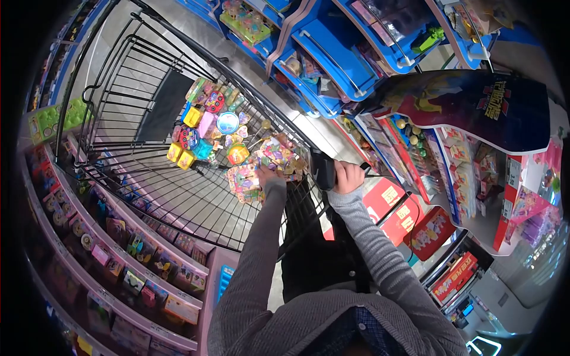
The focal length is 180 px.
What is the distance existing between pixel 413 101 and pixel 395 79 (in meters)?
0.27

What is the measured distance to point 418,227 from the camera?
857 millimetres

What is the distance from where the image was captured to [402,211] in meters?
1.65

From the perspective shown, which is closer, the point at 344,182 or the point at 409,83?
the point at 344,182

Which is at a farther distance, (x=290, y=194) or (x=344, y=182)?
(x=290, y=194)

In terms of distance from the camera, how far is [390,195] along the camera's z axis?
153.1 cm

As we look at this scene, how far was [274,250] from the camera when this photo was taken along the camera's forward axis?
1.351 ft

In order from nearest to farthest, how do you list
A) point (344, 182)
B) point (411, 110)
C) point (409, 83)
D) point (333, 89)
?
point (344, 182) < point (411, 110) < point (409, 83) < point (333, 89)

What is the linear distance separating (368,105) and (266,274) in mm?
707

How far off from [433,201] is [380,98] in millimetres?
612

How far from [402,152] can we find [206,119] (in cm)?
79.0

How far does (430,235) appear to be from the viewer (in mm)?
756

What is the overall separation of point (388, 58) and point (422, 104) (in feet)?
0.66

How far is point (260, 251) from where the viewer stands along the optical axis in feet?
1.18

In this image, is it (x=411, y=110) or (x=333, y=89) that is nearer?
(x=411, y=110)

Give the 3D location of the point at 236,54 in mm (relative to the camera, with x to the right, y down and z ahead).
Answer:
(-373, -794, 916)

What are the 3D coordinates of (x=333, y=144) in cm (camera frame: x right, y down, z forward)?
(27.6, -25.5, 130.6)

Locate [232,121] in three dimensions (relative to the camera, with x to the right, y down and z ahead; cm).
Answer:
(-24.7, -22.7, 65.9)

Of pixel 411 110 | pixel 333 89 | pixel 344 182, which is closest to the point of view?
pixel 344 182

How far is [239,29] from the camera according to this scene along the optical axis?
0.53 meters

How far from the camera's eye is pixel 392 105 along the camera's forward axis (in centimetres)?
54.0

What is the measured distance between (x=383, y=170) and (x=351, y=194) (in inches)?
38.45

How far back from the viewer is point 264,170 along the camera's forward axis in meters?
0.65
